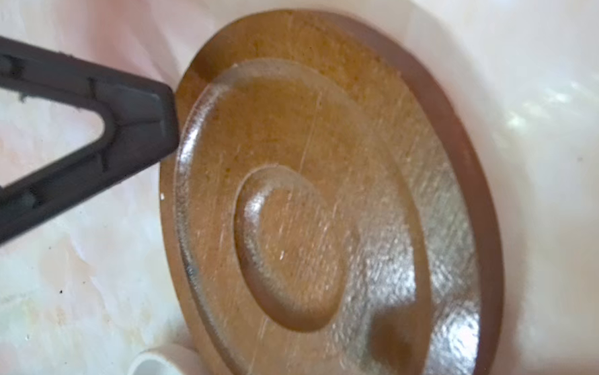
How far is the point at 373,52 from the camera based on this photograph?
0.088 meters

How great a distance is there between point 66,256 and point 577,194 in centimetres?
24.8

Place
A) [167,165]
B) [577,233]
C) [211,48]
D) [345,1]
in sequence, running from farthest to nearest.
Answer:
[167,165]
[211,48]
[345,1]
[577,233]

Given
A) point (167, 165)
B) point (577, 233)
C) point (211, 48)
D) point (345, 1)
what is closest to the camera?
point (577, 233)

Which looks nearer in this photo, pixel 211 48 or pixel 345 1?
pixel 345 1

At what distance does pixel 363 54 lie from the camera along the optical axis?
0.088 meters

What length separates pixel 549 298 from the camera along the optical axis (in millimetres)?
79

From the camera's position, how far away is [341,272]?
0.345 feet

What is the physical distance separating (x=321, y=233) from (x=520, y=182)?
47 millimetres

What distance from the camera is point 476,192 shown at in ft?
0.269

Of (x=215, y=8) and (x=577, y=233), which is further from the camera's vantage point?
(x=215, y=8)

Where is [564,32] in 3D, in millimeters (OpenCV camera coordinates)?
(45, -24, 69)

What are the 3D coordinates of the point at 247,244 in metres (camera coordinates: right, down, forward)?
(-0.013, 0.014, 0.129)

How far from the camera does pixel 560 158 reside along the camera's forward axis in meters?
0.073

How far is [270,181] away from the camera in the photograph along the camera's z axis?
11.7cm

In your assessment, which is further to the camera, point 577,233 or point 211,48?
point 211,48

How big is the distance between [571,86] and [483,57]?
1.7cm

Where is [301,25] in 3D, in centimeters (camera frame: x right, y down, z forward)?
(0.1, -3.3, 9.8)

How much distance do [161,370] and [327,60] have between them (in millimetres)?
140

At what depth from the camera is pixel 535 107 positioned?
0.244ft

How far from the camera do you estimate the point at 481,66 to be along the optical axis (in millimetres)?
80

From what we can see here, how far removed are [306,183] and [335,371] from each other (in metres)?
0.043

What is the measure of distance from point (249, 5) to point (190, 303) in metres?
0.086
